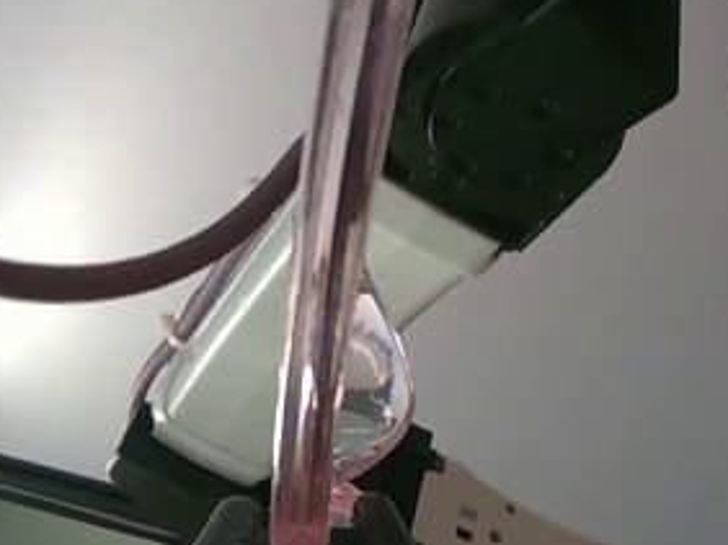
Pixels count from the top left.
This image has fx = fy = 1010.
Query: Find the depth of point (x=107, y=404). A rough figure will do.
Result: approximately 0.89 m
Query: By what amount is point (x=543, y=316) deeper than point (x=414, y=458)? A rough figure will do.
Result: approximately 0.34 m
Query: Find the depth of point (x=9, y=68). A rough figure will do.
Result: approximately 0.77 m
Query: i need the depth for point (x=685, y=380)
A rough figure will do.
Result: approximately 0.79 m
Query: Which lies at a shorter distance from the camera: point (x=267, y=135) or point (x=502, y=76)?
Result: point (x=502, y=76)
